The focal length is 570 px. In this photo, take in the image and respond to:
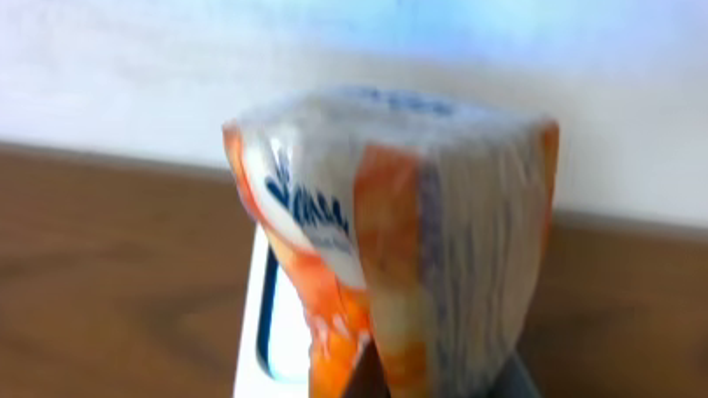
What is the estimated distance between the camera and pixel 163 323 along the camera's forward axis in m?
0.348

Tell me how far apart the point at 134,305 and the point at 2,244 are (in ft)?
0.308

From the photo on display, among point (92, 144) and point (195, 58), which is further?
point (92, 144)

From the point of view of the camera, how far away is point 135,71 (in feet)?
1.077

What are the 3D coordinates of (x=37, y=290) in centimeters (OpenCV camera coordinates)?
(-18.2, 5.3, 35.9)

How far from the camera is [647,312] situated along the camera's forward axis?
13.79 inches

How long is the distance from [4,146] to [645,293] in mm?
441

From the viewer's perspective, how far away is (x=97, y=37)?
317 millimetres

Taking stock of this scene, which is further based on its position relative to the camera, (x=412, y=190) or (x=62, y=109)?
(x=62, y=109)

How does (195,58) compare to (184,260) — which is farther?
(184,260)

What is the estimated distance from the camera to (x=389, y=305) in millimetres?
74

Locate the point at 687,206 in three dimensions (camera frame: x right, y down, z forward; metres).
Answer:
(0.217, 0.005, 0.345)

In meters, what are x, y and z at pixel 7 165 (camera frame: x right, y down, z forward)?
(-0.226, -0.023, 0.406)

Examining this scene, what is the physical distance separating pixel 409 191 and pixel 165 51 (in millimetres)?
277

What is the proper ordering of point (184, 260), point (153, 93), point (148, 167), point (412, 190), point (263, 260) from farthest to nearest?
point (148, 167)
point (184, 260)
point (153, 93)
point (263, 260)
point (412, 190)

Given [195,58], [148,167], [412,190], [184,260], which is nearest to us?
[412,190]

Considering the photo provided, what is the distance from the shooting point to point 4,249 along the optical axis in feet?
1.222

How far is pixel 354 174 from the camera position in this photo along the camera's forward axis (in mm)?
74

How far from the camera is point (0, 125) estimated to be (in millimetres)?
379

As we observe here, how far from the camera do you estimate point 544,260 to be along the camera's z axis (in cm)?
37.0

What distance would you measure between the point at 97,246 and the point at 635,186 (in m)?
0.337

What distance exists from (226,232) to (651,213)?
27.9cm

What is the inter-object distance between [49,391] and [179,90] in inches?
6.90
